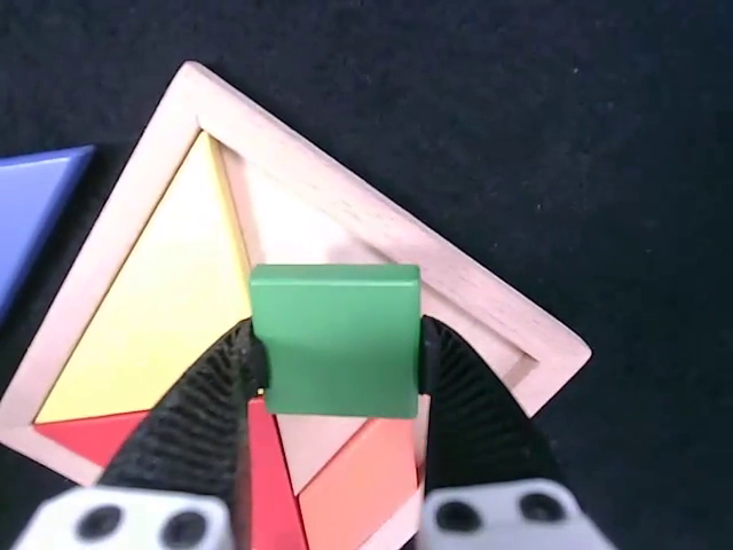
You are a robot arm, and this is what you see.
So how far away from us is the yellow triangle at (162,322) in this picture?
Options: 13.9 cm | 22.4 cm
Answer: 13.9 cm
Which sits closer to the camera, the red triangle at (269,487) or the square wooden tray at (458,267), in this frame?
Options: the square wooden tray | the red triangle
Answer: the square wooden tray
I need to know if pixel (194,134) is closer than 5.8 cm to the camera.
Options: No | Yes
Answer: No
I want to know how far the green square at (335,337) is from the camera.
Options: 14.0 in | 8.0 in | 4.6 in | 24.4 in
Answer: 4.6 in
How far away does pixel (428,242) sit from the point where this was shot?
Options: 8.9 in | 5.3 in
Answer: 5.3 in
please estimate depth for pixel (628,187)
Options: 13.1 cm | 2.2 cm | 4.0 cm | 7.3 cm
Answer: 13.1 cm
